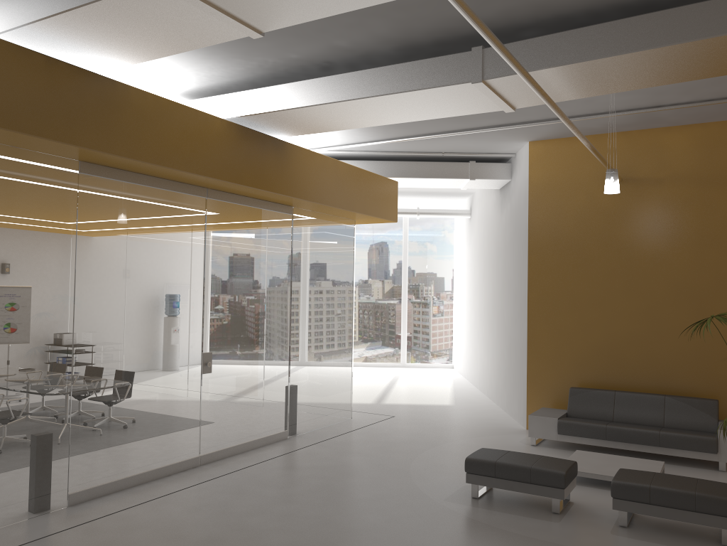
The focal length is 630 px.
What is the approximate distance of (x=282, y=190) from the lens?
799 cm

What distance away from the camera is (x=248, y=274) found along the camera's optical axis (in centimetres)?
818

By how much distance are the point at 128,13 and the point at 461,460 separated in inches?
240

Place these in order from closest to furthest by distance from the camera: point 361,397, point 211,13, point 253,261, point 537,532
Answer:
1. point 211,13
2. point 537,532
3. point 253,261
4. point 361,397

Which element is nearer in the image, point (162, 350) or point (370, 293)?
point (162, 350)

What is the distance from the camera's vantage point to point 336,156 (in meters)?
11.2

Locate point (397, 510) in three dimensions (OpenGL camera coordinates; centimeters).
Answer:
(33, -226, -599)

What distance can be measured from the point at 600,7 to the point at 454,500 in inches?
187

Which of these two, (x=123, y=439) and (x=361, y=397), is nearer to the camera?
(x=123, y=439)

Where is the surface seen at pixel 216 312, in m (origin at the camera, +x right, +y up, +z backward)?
(-1.79, -0.48, -7.67)

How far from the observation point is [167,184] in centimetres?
699

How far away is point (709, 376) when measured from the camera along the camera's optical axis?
337 inches

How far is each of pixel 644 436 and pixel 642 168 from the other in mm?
3770

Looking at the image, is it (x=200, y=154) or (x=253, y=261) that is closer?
(x=200, y=154)

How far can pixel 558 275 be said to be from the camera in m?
9.61

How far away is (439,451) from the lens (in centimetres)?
833

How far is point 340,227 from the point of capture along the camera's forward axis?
33.1ft

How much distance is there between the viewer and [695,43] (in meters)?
4.93

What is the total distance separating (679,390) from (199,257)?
6.69 metres

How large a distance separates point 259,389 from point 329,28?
471cm

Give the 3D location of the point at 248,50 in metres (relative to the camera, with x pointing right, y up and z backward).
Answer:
(-1.17, 2.26, -6.40)

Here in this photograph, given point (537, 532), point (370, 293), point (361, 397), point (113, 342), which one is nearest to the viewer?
point (537, 532)

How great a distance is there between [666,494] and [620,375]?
385 centimetres
